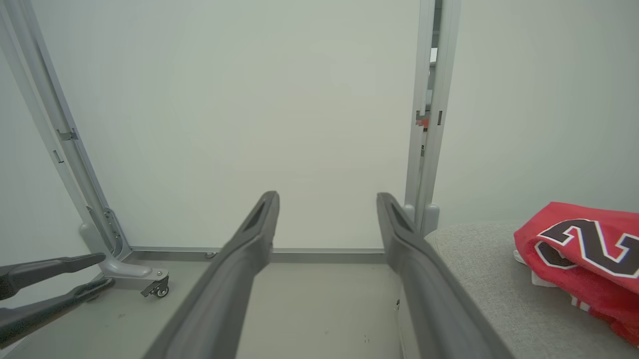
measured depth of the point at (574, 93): 528 millimeters
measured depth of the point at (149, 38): 553 millimeters
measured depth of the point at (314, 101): 590 millimeters
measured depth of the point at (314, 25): 527 millimeters
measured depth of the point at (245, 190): 696 millimeters
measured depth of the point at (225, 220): 743 millimeters
